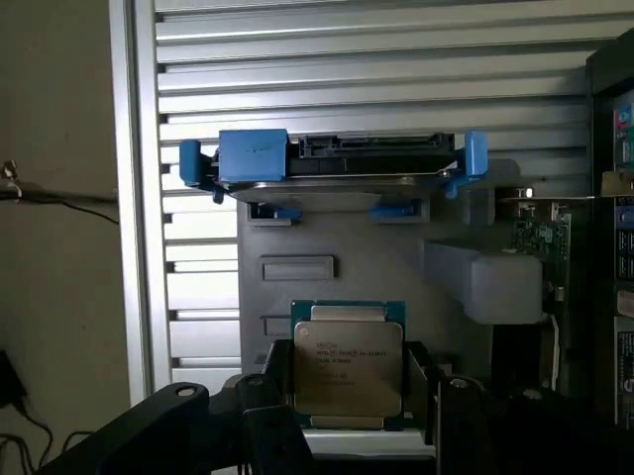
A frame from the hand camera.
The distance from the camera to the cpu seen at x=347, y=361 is 14.4 centimetres.
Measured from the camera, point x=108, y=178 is 115.6 centimetres away.
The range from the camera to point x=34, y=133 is 117.3 centimetres.
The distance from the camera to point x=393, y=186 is 16.1 centimetres.
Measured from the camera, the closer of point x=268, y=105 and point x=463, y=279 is point x=463, y=279.
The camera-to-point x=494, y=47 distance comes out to 29.5 centimetres.
